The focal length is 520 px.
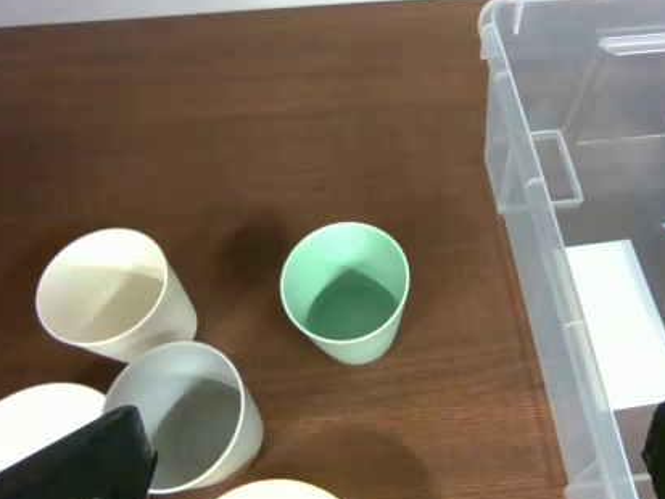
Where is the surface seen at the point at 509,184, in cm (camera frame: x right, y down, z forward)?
(12.8, -4.7, 36.4)

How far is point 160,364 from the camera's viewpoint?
319mm

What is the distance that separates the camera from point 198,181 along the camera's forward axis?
18.66 inches

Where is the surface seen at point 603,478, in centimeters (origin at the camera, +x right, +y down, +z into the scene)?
(11.2, 9.5, 20.3)

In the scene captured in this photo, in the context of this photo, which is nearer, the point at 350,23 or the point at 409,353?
the point at 409,353

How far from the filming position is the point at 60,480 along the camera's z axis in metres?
0.077

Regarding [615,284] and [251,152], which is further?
[251,152]

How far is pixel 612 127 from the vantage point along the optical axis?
42.7 cm

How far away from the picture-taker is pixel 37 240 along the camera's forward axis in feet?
1.523

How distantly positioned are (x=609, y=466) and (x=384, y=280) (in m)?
0.197

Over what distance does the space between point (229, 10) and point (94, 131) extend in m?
0.196

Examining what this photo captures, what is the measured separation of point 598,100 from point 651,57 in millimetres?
50

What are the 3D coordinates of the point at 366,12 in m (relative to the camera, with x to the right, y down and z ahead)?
(0.037, -0.255, 0.559)

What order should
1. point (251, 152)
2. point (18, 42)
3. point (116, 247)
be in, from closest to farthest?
point (116, 247), point (251, 152), point (18, 42)

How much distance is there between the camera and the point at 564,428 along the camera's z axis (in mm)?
307

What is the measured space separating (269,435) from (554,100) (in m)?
0.337

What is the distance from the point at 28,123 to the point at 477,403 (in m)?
0.481

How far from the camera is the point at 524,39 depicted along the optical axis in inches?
14.06

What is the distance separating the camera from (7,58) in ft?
1.912

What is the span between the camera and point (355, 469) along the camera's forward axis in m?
0.342

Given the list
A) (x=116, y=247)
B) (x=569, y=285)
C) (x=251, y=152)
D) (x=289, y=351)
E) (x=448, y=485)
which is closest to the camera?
(x=569, y=285)

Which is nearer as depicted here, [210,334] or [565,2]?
[565,2]

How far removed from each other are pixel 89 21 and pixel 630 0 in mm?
540
